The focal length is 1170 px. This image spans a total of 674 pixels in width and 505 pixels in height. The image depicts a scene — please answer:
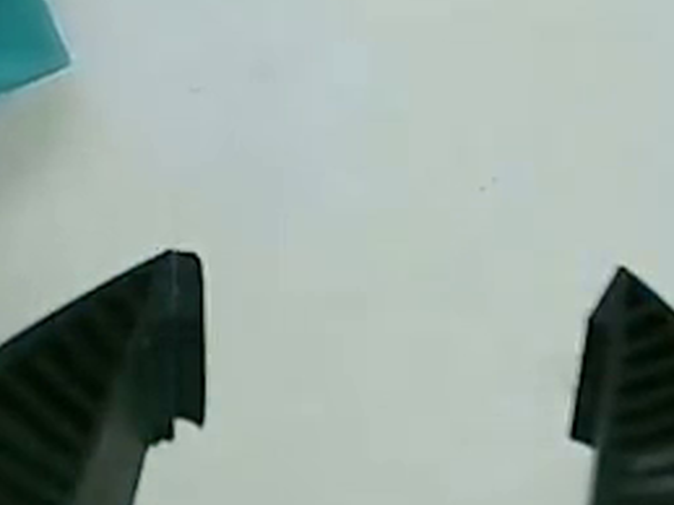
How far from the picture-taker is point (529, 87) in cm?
22.3

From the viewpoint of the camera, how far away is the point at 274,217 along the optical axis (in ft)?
0.676

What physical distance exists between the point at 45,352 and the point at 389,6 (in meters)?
0.123

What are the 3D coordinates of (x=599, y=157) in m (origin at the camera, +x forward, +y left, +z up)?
(0.227, -0.050, 0.018)

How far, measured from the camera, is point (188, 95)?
20.2 cm

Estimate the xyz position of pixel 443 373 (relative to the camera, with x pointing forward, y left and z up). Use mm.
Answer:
(215, -19, -21)

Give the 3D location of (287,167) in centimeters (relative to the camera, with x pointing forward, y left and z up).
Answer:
(20.7, 0.9, 1.5)

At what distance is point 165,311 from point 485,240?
10.8 cm

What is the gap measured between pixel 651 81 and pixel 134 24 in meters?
0.102

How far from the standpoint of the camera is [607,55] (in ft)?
0.752

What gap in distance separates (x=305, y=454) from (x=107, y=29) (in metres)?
0.081

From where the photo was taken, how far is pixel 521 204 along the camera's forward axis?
0.726ft

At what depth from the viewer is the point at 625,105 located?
230mm

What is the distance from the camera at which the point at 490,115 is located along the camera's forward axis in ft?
0.723

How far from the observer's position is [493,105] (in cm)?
22.1

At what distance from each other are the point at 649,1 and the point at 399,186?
6.6 centimetres

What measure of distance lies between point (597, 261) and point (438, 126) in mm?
40

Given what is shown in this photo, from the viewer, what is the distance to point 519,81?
0.223 metres
